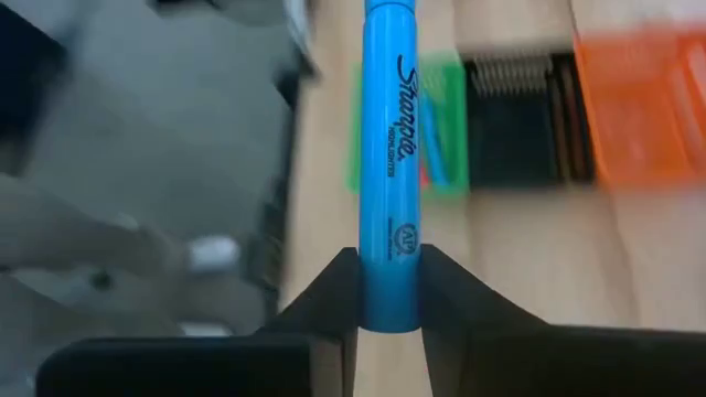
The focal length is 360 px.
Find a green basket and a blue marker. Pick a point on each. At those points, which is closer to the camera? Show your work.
Green basket: pixel (442, 73), depth: about 39.3 cm
Blue marker: pixel (388, 251), depth: about 9.3 cm
Depths: 9.3 < 39.3
Closer to the camera: blue marker
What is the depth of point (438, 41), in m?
0.46
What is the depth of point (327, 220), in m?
0.41
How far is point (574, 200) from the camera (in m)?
0.36
